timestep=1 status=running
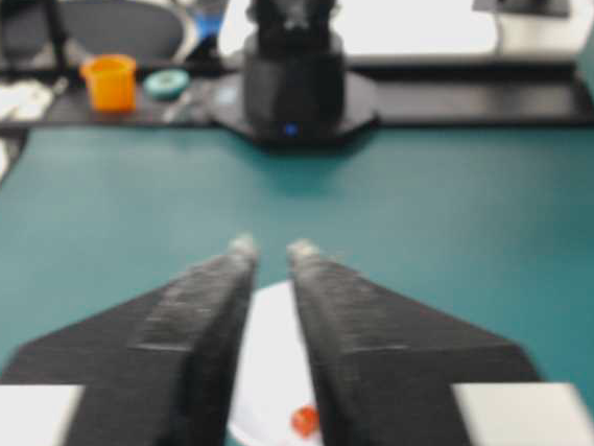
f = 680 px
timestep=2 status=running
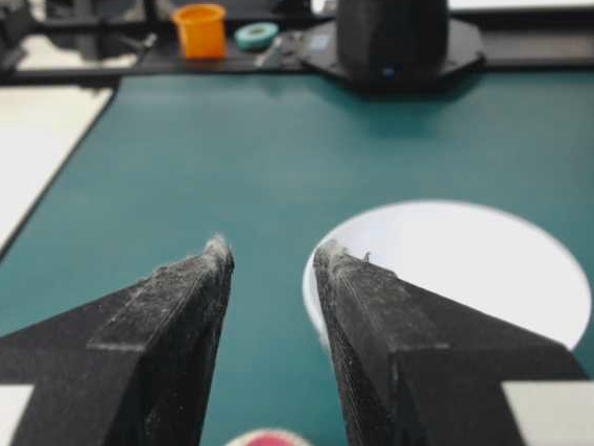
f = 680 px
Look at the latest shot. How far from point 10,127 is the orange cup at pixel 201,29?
~249 mm

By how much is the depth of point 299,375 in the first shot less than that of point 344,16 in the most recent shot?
261 mm

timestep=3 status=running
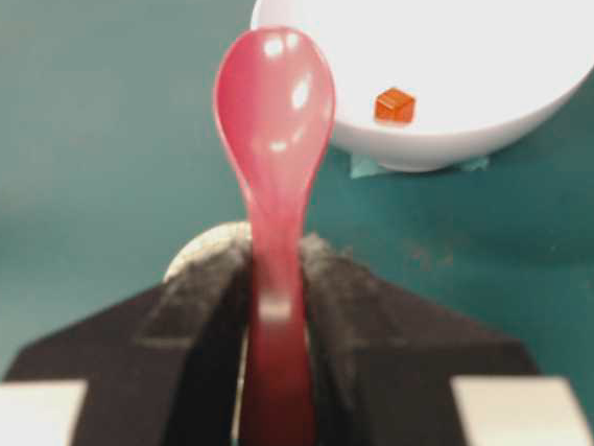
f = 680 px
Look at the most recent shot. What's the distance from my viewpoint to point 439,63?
~375 mm

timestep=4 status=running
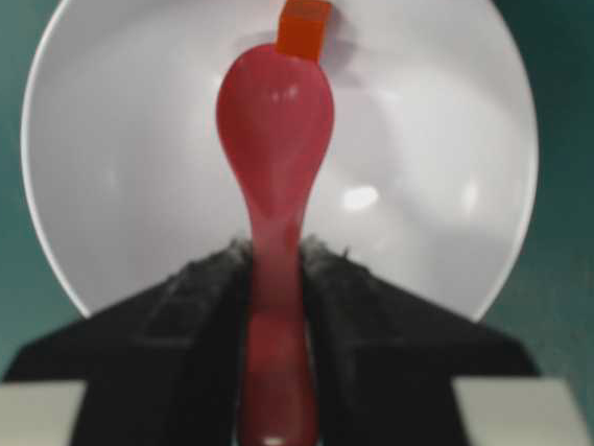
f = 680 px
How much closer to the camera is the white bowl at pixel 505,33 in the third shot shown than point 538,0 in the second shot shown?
661 mm

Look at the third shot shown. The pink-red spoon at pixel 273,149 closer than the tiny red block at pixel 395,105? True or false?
true

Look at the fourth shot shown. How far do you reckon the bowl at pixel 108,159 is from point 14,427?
~178 mm

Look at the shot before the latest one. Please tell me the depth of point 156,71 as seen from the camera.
~410 mm

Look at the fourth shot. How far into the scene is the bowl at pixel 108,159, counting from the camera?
~238 mm

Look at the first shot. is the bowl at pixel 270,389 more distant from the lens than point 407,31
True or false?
false

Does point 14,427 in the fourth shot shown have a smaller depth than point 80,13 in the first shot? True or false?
true

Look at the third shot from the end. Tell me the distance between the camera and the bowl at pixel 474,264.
~445 mm

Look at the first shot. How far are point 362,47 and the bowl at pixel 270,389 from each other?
~748 mm

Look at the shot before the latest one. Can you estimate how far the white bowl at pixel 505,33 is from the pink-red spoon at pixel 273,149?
~228 mm

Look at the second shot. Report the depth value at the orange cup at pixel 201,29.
~818 mm

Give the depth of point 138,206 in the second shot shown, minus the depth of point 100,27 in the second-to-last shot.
144 mm

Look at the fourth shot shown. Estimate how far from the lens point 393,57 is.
~243 mm

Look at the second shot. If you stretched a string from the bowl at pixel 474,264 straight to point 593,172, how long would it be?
~219 mm

